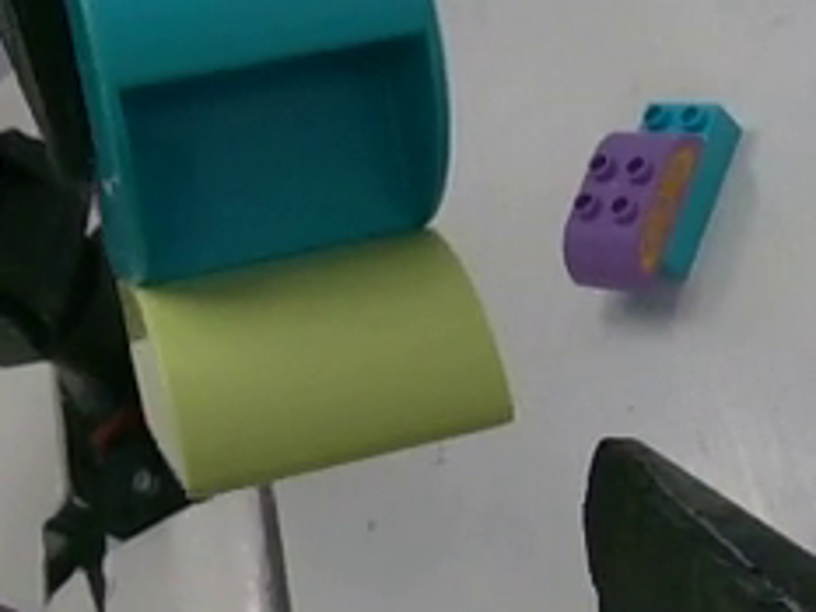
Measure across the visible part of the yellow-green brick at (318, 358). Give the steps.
True span ≈ 2.0 cm
Edges: (298, 259), (341, 465)
Span in the image = √((341 - 298)² + (465 - 259)²) = 210 px
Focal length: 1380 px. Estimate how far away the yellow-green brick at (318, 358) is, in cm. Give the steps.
Distance = focal length × true span / span in the image = 1380 × 2.0 / 210 = 13.1 cm
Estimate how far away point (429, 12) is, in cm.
12.9
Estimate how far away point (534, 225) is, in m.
0.56
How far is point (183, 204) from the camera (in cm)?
12.9
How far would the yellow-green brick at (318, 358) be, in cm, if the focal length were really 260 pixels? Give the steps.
Distance = focal length × true span / span in the image = 260 × 2.0 / 210 = 2.5 cm
